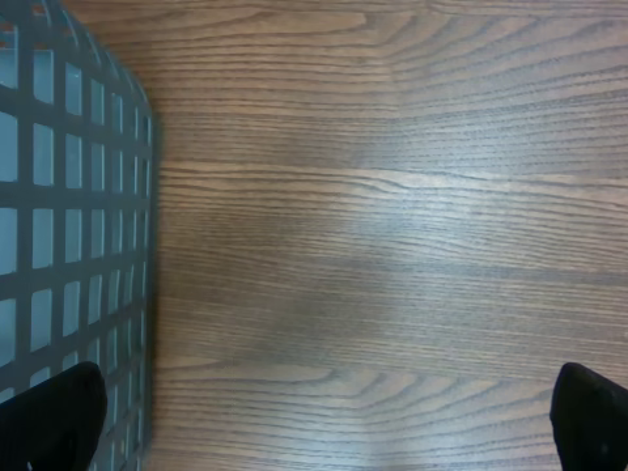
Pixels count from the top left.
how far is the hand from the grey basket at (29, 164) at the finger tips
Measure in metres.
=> 0.178 m
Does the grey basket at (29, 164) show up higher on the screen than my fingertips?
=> yes
